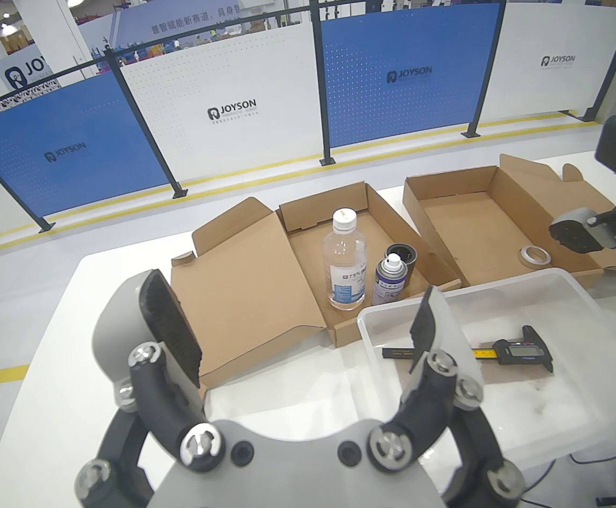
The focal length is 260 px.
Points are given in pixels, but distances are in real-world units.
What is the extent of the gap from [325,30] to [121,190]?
7.282 feet

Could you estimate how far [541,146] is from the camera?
2291 mm

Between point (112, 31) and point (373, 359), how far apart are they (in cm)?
268.6

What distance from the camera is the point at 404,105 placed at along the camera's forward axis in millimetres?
2368

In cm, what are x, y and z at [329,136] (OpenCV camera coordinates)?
(19.7, -108.8, 243.7)

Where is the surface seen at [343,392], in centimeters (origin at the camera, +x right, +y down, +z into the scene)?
(5.1, 19.8, 35.2)

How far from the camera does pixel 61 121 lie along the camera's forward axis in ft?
6.212

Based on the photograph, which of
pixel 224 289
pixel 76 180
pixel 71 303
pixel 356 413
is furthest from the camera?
pixel 76 180

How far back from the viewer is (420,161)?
91.10 inches

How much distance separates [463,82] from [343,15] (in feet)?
3.945

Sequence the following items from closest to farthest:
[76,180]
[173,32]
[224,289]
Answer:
1. [224,289]
2. [173,32]
3. [76,180]

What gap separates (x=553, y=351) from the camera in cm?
35.9

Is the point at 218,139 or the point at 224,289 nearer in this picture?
the point at 224,289

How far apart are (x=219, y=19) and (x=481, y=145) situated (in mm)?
2404

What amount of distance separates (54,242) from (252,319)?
2.910 metres

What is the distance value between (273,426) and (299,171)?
232.1cm

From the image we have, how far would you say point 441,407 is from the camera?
0.226 feet

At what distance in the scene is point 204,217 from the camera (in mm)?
2108

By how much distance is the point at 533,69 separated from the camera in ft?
7.491

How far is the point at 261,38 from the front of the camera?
1.875 meters

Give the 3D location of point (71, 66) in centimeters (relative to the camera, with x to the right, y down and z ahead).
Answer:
(-173.8, -139.1, 173.6)

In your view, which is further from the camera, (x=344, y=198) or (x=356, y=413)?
(x=344, y=198)

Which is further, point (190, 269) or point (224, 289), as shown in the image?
point (190, 269)
